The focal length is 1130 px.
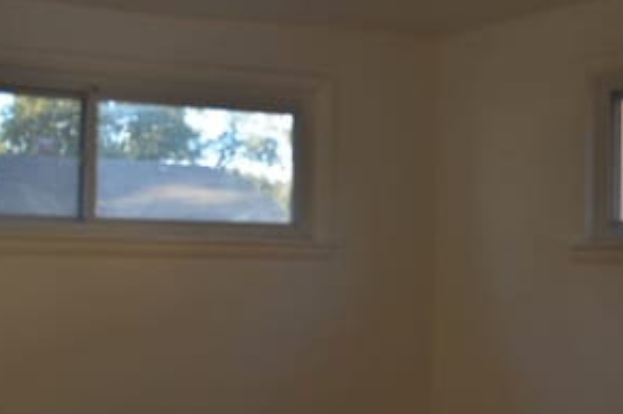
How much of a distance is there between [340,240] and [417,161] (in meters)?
0.54

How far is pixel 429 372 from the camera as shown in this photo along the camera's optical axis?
511cm

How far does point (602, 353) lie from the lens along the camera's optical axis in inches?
165

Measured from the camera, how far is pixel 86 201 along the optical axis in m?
4.51

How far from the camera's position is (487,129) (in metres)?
4.85

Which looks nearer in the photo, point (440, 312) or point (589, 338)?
point (589, 338)

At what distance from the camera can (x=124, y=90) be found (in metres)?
4.60

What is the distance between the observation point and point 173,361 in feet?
15.1

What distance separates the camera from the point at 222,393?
4680 millimetres

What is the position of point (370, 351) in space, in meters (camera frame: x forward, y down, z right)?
(4.99, 0.64, 0.26)

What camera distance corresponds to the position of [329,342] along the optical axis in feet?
16.1

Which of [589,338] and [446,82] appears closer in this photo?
[589,338]

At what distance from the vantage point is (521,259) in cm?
462

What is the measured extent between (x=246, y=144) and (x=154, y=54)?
57 cm

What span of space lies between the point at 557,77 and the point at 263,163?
1.32m

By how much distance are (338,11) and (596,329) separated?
165 cm

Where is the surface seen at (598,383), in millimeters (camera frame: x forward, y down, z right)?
(4214, 662, 1079)

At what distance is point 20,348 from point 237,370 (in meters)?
0.90

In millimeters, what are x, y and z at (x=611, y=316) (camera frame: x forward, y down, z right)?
(4166, 408, 1115)

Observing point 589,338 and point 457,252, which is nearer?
point 589,338

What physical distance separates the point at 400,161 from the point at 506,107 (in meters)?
0.60
